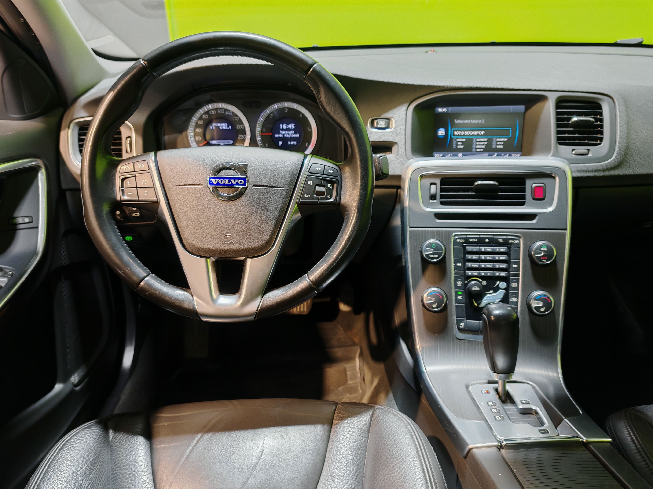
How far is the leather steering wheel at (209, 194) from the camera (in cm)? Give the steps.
Edge pixels: (80, 176), (372, 176)
True size ≈ 38.6 cm
Apparent size = 372 - 80 = 292 px
Focal length ≈ 510 px
Depth = focal length * true size / apparent size = 510 * 38.6 / 292 = 67.4 cm
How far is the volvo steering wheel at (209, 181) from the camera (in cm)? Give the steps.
Edge pixels: (80, 177), (372, 177)
True size ≈ 38.6 cm
Apparent size = 372 - 80 = 292 px
Depth = focal length * true size / apparent size = 510 * 38.6 / 292 = 67.4 cm
